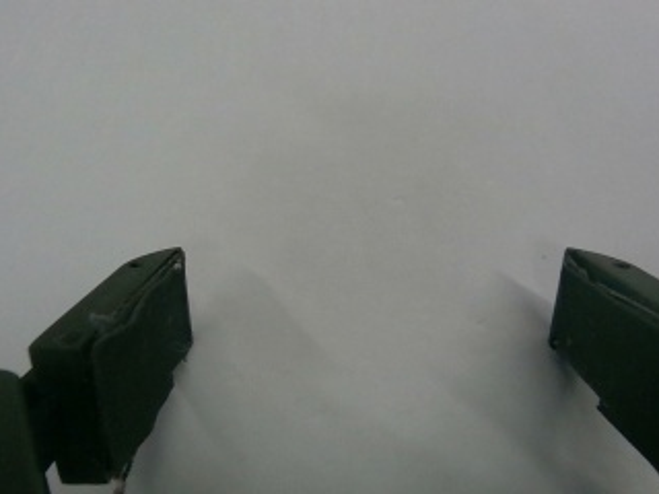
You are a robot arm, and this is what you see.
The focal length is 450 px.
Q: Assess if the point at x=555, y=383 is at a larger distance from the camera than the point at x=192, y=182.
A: No.
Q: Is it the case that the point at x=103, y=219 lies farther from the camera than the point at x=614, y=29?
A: No.
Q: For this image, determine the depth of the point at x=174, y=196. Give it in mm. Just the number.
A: 122
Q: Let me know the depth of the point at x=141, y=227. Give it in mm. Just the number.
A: 117
